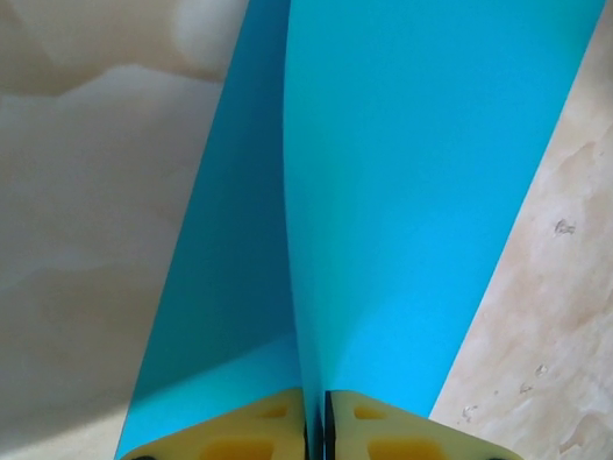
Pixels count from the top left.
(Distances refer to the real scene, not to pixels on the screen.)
[INFO] line length point (399, 184) to point (172, 238): 5.5 centimetres
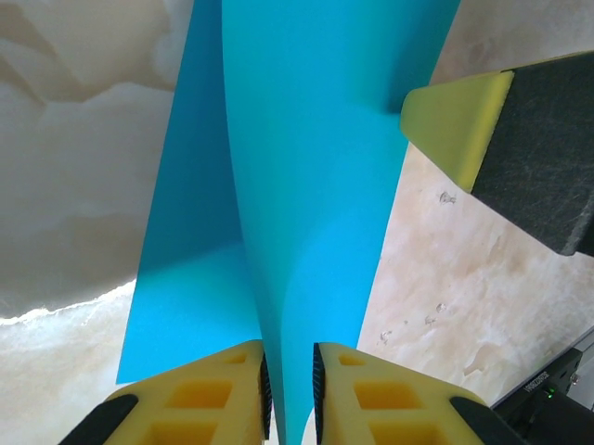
[INFO] line length point (526, 122) to point (495, 343): 24.0 centimetres
